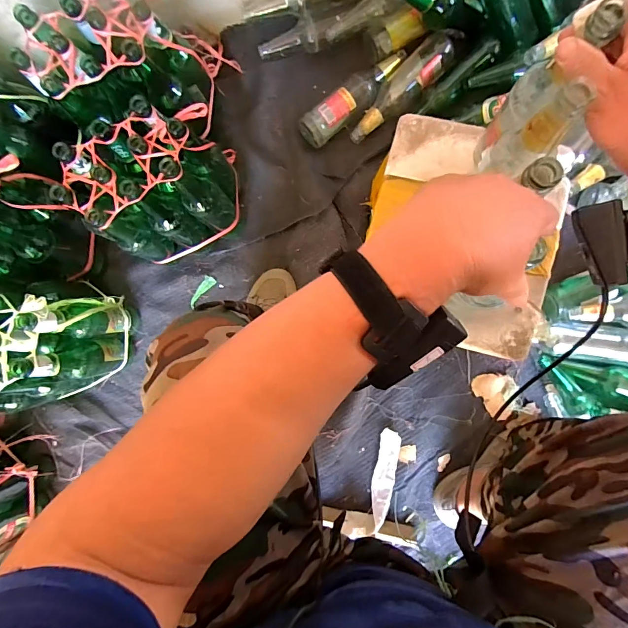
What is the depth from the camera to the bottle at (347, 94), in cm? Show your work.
Edges: (303, 138), (405, 53)
Real size parallel to the image plane ≈ 27.1 cm
Size in the image = sqrt((405 - 303)^2 + (138 - 53)^2) = 133 px
Focal length ≈ 370 px
Distance = focal length * real size / size in the image = 370 * 27.1 / 133 = 75.4 cm
